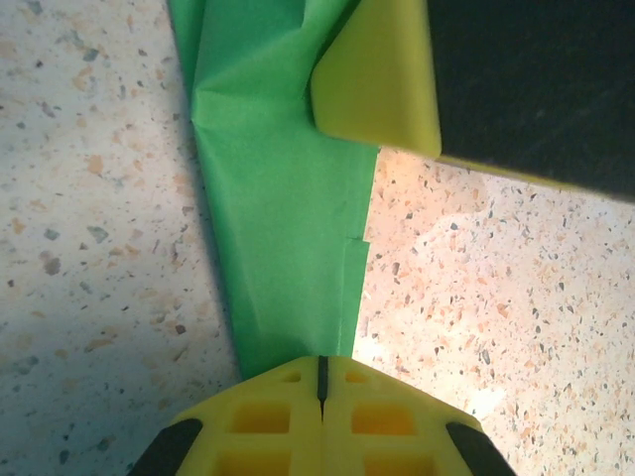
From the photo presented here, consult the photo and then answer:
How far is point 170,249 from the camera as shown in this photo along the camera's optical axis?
0.082 metres

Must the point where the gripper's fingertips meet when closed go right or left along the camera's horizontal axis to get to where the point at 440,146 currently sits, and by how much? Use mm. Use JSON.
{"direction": "right", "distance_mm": 18}

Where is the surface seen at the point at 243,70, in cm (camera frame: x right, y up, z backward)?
(-1.5, 3.4, -7.8)

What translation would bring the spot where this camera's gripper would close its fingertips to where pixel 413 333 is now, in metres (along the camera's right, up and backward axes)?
(0.026, 0.007, -0.017)

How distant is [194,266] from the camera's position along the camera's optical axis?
84mm

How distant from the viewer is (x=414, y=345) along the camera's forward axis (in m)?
0.110

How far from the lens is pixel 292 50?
0.079 meters

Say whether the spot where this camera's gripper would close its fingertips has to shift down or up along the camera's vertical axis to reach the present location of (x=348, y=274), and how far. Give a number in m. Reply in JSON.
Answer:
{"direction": "up", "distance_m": 0.025}

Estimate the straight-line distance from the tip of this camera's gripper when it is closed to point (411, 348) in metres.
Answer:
0.030

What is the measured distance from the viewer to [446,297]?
0.117 metres

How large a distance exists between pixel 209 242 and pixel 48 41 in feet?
0.162

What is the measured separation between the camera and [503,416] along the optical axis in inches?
4.94

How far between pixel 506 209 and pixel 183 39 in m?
0.110

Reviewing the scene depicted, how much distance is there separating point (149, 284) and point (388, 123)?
57 mm

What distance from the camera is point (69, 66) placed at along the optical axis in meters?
0.075

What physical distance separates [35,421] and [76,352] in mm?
13

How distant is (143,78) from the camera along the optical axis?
3.19 inches

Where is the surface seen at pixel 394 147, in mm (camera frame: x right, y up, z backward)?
(13, 16, -68)

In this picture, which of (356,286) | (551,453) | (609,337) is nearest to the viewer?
(356,286)

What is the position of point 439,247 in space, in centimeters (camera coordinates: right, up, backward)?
(3.7, -0.3, -11.6)

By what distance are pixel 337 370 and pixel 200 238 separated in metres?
0.041

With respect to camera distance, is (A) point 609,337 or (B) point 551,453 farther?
(A) point 609,337

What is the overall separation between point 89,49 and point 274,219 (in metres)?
0.050

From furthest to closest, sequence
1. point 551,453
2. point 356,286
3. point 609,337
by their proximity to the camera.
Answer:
point 609,337
point 551,453
point 356,286

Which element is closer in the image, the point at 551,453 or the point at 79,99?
the point at 79,99

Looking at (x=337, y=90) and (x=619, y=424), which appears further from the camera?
(x=619, y=424)

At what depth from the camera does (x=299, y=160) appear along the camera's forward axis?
0.292 feet
